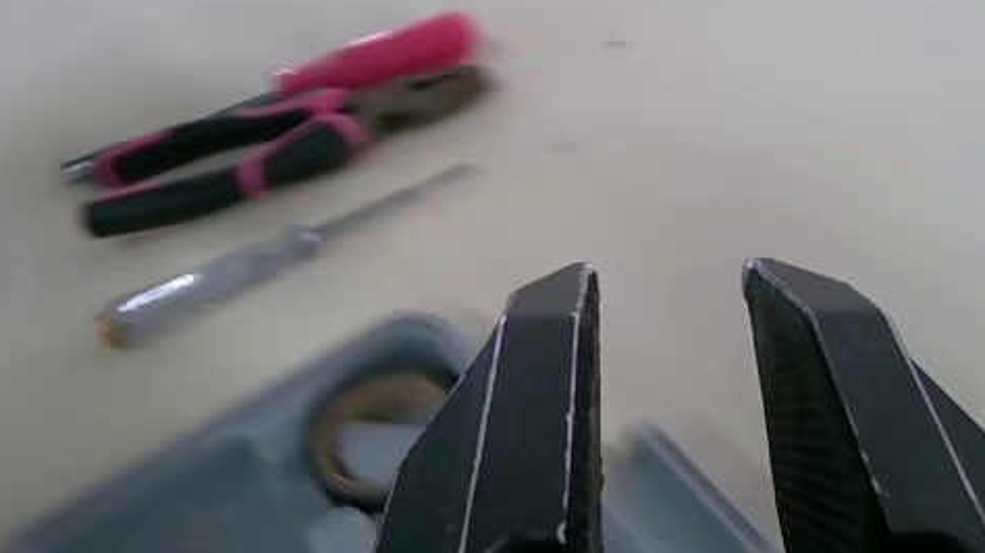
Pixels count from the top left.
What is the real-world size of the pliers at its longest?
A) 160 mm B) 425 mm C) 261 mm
A)

